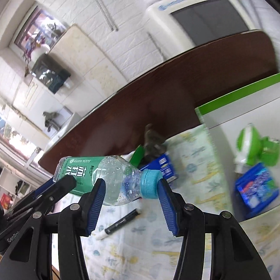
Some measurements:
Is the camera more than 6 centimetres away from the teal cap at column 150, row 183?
yes
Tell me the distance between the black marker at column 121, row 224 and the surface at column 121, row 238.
about 3.3 centimetres
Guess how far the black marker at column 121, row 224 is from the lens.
about 22.9 centimetres
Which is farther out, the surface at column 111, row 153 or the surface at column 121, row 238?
the surface at column 111, row 153
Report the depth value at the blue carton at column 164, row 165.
about 23.5 centimetres
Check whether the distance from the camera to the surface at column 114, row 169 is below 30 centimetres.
yes
